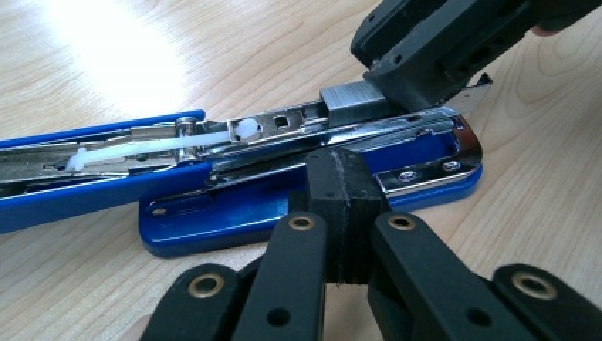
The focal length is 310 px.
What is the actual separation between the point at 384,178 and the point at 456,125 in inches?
1.59

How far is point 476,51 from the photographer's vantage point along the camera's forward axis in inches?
3.27

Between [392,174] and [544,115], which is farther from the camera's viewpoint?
[544,115]

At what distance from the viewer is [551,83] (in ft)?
0.54

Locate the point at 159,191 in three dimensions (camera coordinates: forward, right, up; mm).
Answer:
(96, -44, -7)

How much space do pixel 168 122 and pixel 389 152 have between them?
80 mm

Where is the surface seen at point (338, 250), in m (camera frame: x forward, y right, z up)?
(0.069, 0.009, -0.018)

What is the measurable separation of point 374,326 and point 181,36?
18.4cm

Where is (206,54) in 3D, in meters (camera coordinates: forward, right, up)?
(0.175, -0.053, 0.066)

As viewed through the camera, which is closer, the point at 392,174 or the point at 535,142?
the point at 392,174

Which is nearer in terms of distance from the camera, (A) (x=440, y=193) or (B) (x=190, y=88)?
(A) (x=440, y=193)

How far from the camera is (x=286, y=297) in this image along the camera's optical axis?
4.7 centimetres

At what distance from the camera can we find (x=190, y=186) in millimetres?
99

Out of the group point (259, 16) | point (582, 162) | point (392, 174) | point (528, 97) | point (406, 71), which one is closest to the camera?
point (406, 71)

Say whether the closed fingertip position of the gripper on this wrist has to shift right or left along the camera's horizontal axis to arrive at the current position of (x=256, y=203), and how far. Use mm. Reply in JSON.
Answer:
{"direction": "left", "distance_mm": 26}

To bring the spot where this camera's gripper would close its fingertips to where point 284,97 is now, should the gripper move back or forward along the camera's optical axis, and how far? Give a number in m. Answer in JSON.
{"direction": "forward", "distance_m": 0.043}

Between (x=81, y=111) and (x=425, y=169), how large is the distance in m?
0.16

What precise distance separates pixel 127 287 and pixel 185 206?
0.03 m

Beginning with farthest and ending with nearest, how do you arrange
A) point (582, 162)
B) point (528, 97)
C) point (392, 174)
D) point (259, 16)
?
point (259, 16)
point (528, 97)
point (582, 162)
point (392, 174)

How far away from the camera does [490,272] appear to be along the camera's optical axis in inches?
4.18

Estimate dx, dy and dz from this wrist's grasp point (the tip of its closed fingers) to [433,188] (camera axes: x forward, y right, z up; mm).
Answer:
(2, 39, 0)

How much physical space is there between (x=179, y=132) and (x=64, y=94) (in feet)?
0.33

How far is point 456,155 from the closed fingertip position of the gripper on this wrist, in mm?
50

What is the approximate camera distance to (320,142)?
0.11 meters

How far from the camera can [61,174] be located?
90 millimetres

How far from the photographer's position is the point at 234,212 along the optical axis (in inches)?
4.21

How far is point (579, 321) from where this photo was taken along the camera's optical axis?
0.04 m
